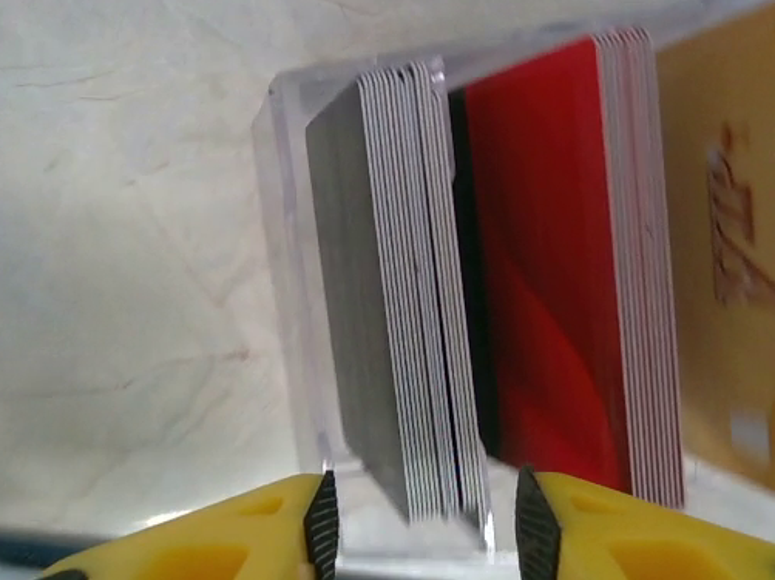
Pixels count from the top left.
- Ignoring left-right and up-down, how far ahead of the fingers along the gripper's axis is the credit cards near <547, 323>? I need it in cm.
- 3cm
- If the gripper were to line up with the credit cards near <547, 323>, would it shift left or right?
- right
